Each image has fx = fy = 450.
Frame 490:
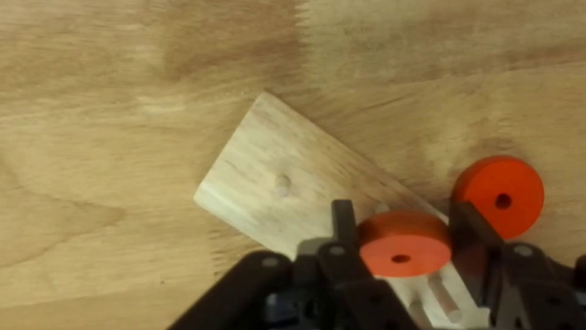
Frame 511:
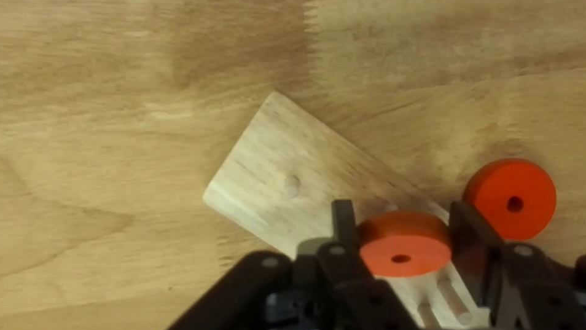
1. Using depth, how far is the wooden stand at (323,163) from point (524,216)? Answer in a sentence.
That's roughly 8.9 cm.
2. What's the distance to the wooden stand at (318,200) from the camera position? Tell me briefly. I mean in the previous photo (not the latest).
About 19.6 cm.
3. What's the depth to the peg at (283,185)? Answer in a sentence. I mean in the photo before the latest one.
The peg at (283,185) sits about 19.4 cm away.
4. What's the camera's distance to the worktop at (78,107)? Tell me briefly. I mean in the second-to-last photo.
About 18.8 cm.
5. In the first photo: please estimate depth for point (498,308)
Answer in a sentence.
The depth is 12.1 cm.
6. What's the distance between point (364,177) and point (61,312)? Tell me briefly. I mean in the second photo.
Estimated: 14.8 cm.
